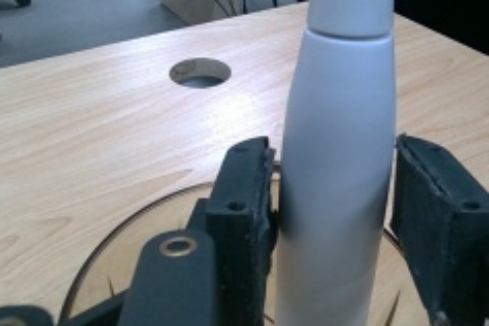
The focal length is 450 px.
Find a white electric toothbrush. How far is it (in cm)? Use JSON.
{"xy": [339, 126], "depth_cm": 8.6}
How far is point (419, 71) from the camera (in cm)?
39.1
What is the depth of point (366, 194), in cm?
8.9
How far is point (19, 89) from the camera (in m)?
0.328
